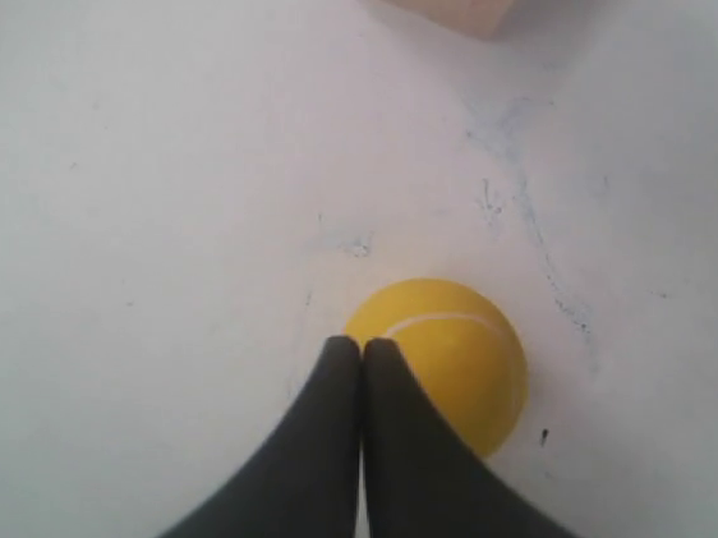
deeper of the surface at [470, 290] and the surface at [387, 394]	The surface at [470, 290]
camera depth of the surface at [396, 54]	228 mm
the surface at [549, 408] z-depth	227 mm
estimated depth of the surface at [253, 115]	228 mm
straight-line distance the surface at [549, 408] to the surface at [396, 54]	139 mm
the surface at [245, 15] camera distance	228 mm
